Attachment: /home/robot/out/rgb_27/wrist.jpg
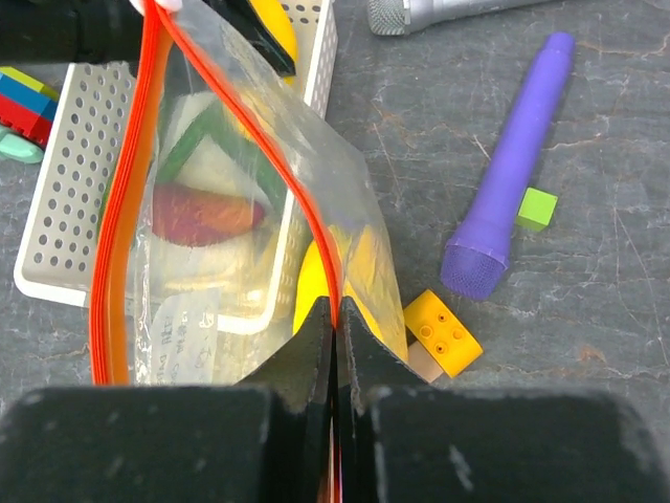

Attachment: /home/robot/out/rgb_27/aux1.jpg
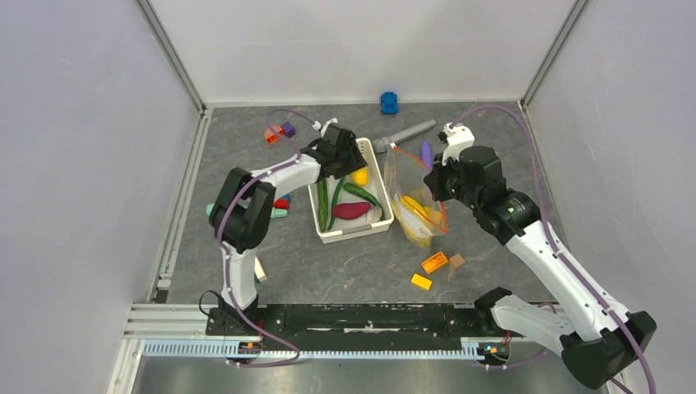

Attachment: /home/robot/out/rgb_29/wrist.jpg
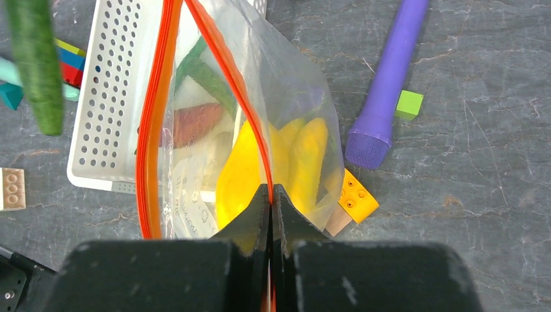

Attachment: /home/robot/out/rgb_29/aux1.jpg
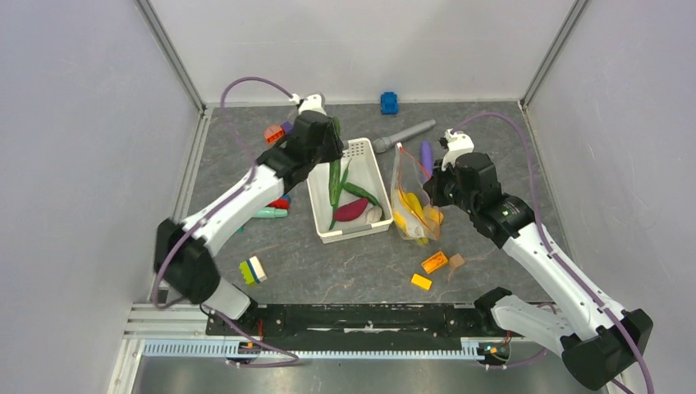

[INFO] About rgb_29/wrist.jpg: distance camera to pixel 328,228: 12.5 inches
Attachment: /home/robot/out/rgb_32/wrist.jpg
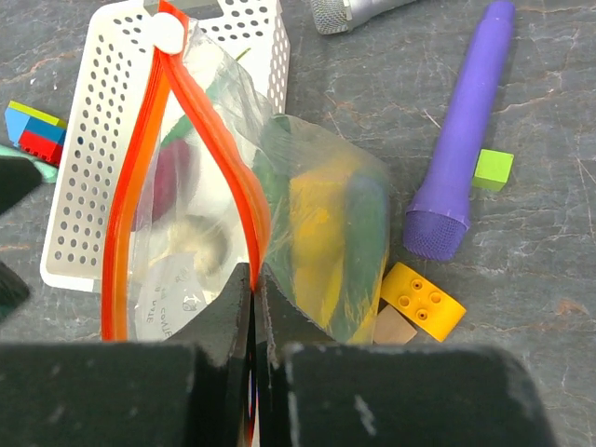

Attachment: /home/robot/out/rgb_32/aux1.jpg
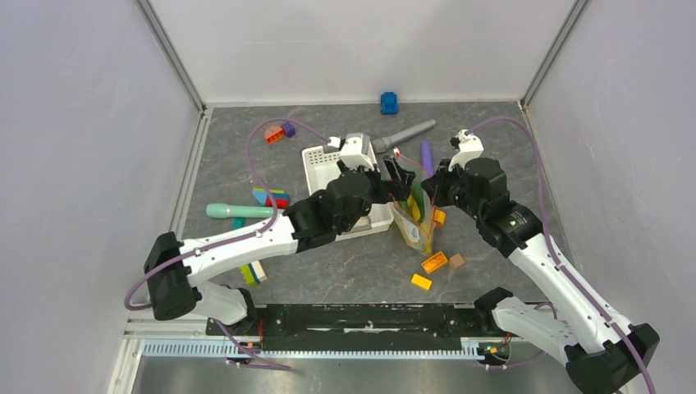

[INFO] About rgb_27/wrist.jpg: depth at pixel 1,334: 17.0 inches
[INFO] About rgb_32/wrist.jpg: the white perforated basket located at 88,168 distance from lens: 15.8 inches
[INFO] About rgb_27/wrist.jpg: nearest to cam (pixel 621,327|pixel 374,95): pixel 621,327
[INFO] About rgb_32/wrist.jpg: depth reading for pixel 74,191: 15.0 inches
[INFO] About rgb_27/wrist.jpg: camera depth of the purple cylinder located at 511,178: 13.7 inches
